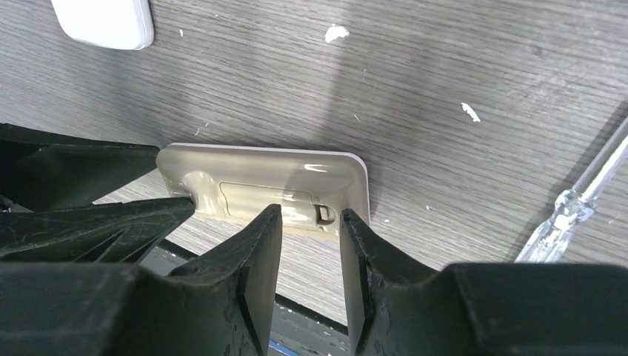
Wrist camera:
Q1. The white remote at (109, 24) within 58 mm of the fingers' ends?
A1. No

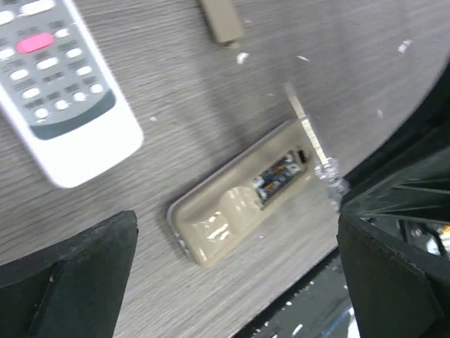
Q2. The remote control at (9, 19) within 60 mm of the fingers' ends?
A2. No

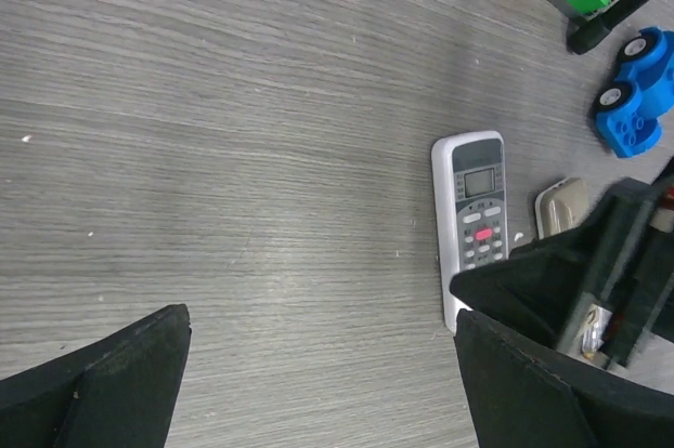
Q3. The white remote at (468, 154) within 100 mm of the fingers' ends?
A3. No

